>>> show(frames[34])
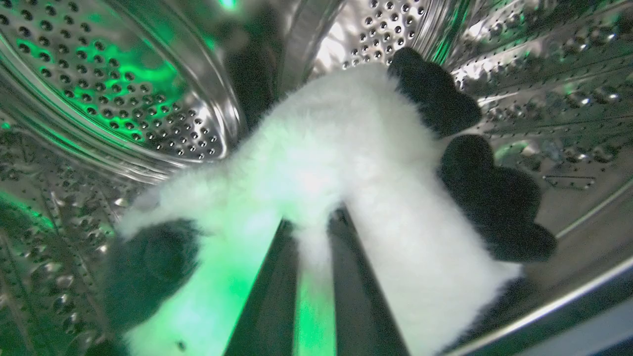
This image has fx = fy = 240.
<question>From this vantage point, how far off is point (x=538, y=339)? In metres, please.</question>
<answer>approx. 0.098 m</answer>
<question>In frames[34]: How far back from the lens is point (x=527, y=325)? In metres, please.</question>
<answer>approx. 0.103 m</answer>
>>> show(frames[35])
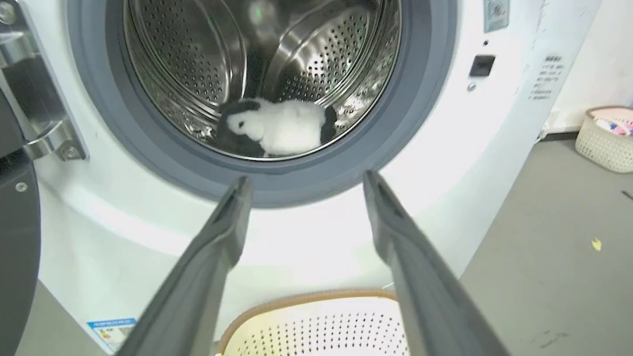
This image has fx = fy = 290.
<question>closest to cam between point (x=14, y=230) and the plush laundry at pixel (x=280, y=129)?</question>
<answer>point (x=14, y=230)</answer>
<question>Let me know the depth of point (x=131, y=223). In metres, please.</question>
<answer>approx. 0.318 m</answer>
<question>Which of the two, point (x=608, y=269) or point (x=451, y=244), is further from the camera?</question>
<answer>point (x=608, y=269)</answer>
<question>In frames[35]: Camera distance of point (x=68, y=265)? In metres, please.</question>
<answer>approx. 0.322 m</answer>
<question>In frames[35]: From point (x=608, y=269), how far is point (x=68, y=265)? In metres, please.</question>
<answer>approx. 1.057 m</answer>
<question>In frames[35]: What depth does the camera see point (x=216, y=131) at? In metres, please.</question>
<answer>approx. 0.476 m</answer>
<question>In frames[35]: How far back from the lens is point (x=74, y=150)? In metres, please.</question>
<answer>approx. 0.257 m</answer>
